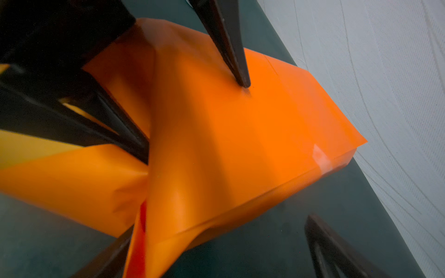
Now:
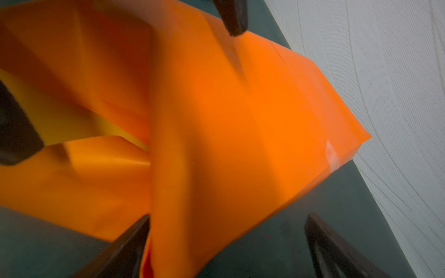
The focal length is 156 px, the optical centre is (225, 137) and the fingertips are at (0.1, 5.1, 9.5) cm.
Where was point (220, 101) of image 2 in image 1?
[219, 112]
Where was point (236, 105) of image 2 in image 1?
[233, 115]
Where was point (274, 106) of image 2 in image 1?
[269, 114]
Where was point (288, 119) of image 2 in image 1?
[283, 125]
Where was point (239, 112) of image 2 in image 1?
[236, 121]
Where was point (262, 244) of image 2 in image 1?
[262, 244]
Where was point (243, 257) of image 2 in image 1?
[243, 255]
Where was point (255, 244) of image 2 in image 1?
[256, 242]
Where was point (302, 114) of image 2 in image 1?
[296, 120]
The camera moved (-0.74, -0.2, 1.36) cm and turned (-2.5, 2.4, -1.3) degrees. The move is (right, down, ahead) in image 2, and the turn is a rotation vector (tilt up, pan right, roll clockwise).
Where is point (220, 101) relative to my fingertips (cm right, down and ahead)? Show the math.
In image 1: (219, 112)
Lens distortion: small
Corrected for the turn = (219, 112) rotated by (2.5, -2.4, 1.3) degrees = (213, 105)
Disparity in x = 213 - 220 = -7 px, too small to triangulate
Estimated depth ≈ 10.1 cm
Right of the camera ≈ -0.3 cm
Down from the camera ≈ -2.1 cm
Offset = (right, down, depth) - fingertips = (-0.3, -2.1, 10.1) - (0.1, 5.1, 9.5) = (-0.4, -7.2, 0.6) cm
If I closed now, would that point be between the fingertips? no
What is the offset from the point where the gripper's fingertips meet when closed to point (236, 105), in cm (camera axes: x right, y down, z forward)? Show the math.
In image 1: (233, 115)
Lens distortion: small
Corrected for the turn = (233, 115) rotated by (2.5, -2.4, 1.3) degrees = (227, 108)
Disparity in x = 227 - 236 = -9 px, too small to triangulate
Estimated depth ≈ 10.7 cm
Right of the camera ≈ 0.8 cm
Down from the camera ≈ -2.0 cm
Offset = (right, down, depth) - fingertips = (0.8, -2.0, 10.7) - (0.1, 5.1, 9.5) = (0.7, -7.1, 1.2) cm
If I closed now, would that point be between the fingertips? no
